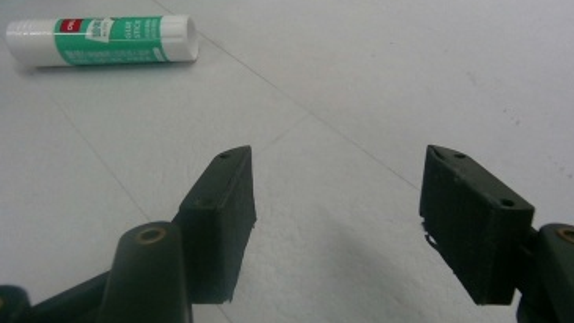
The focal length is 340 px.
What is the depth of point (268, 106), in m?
0.183
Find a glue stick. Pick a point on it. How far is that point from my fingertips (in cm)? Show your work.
Where the fingertips would meet: pixel (334, 178), depth ≈ 11.2 cm
Glue stick: pixel (145, 38), depth ≈ 18.4 cm
Forward = object depth − fingertip depth = 18.4 − 11.2 = 7.2 cm
Right of the fingertips ≈ -9.6 cm
Down from the fingertips ≈ -7.0 cm
Distance = √(forward² + right² + down²) = √(7.2² + (-9.6)² + (-7.0)²) = 13.9 cm
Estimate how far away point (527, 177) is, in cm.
15.8
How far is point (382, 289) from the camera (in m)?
0.128
